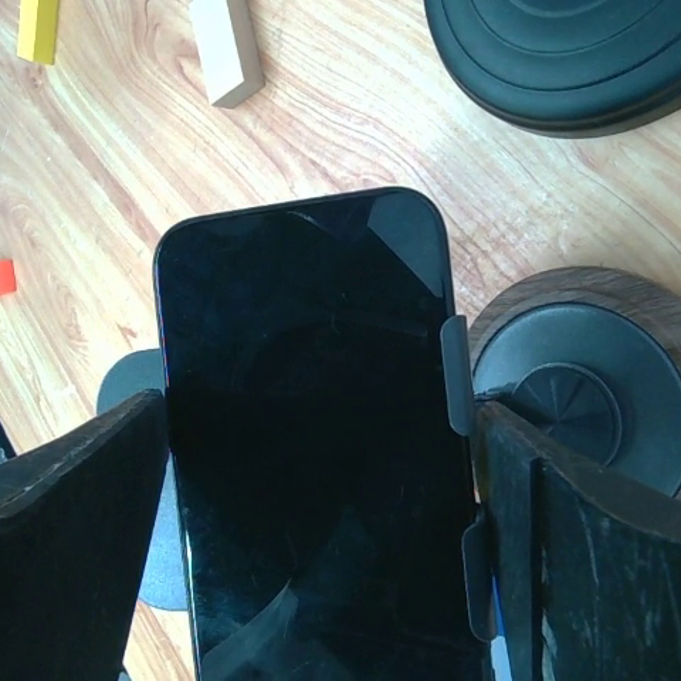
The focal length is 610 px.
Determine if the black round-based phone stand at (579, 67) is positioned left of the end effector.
no
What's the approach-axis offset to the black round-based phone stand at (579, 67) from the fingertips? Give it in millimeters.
88 millimeters
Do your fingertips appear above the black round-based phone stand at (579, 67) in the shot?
no
